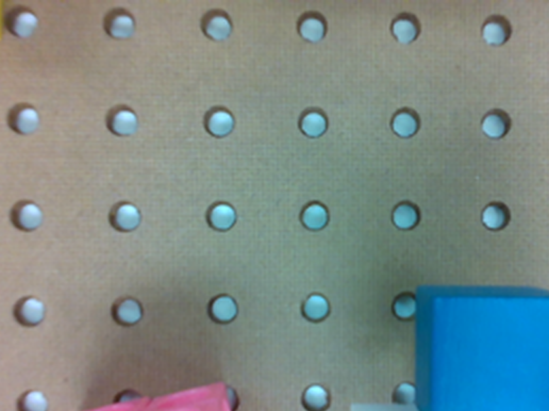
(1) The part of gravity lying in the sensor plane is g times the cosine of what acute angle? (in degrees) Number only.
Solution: 87
